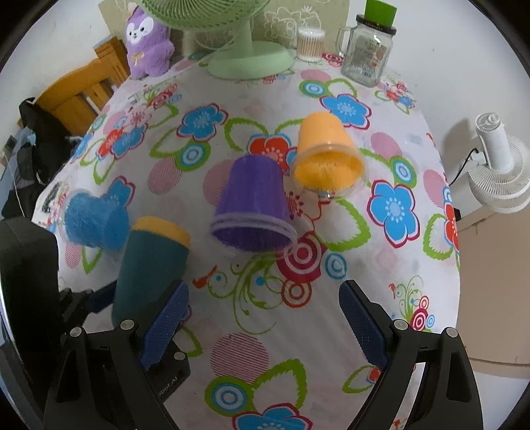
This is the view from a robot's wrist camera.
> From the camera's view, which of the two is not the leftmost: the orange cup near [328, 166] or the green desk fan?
the orange cup
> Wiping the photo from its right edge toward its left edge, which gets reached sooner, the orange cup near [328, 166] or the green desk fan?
the orange cup
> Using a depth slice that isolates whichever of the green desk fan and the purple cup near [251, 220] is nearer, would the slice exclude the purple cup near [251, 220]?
no
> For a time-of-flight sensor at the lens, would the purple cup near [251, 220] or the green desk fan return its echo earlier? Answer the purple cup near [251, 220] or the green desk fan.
the purple cup
